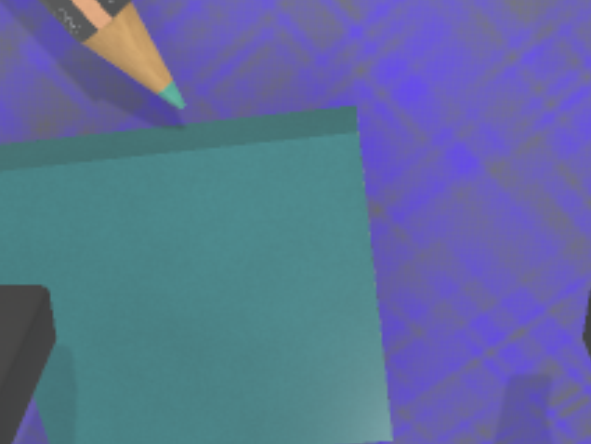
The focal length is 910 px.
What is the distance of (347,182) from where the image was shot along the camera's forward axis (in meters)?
0.130

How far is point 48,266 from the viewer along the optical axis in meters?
0.138

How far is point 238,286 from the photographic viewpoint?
0.139 metres

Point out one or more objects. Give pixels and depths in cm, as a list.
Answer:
- tile (193, 286): 14.0 cm

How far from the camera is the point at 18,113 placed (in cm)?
13.7
